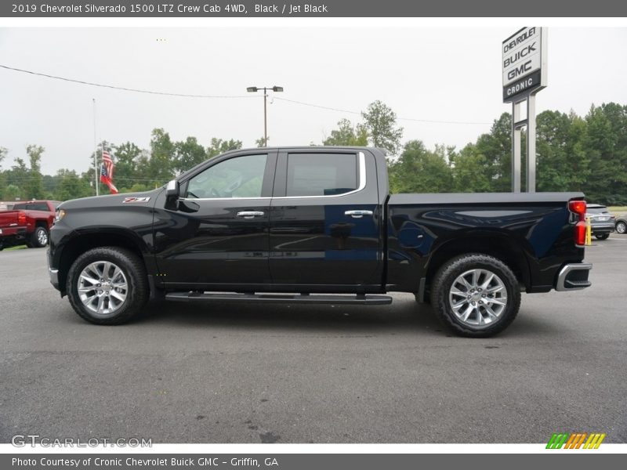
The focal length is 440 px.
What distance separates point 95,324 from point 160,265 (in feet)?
3.39

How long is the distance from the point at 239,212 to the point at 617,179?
248ft

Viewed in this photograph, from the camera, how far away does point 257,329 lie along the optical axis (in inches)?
190

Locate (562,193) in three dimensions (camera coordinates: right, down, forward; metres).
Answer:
(2.59, -0.44, 4.58)

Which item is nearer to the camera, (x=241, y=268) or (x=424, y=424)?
(x=424, y=424)

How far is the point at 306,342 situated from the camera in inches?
172

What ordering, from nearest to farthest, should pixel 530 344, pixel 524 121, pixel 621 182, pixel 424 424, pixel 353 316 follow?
1. pixel 424 424
2. pixel 530 344
3. pixel 353 316
4. pixel 524 121
5. pixel 621 182

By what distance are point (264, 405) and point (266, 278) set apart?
1888 mm

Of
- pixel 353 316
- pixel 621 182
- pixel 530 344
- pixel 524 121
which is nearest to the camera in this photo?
pixel 530 344

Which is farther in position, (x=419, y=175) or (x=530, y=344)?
(x=419, y=175)

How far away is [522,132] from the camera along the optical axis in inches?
2345

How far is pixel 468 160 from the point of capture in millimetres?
63375

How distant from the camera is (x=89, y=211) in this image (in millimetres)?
4945

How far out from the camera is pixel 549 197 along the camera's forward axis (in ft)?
14.4

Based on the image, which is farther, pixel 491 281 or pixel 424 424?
pixel 491 281

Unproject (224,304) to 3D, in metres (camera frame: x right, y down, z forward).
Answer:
(-1.22, 0.95, 6.02)

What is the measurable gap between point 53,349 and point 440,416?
138 inches

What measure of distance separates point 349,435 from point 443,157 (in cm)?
7080

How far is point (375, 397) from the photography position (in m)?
3.11

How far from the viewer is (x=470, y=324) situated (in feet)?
14.7

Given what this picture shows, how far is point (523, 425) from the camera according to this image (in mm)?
2707

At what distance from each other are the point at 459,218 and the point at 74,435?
145 inches

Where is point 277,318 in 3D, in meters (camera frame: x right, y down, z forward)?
(-0.44, 1.00, 5.29)
